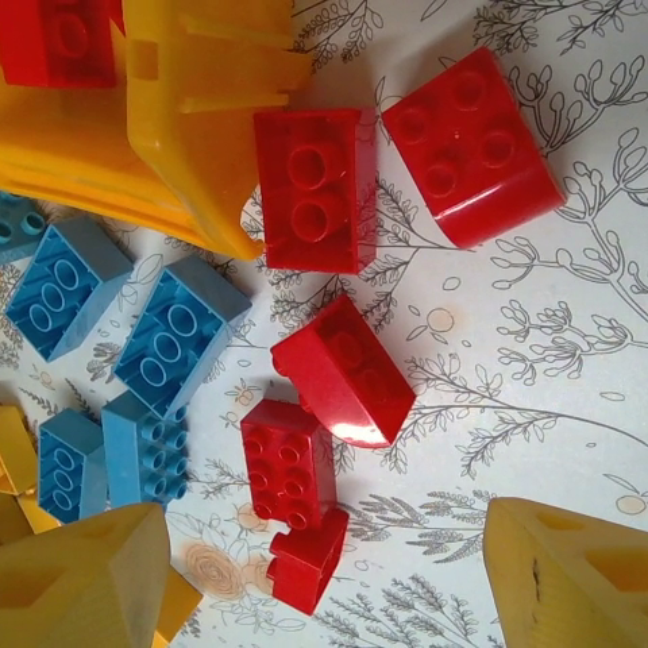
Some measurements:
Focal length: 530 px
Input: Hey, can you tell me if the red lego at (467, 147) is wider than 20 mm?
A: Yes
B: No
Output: A
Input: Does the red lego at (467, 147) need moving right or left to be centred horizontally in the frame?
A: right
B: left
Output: B
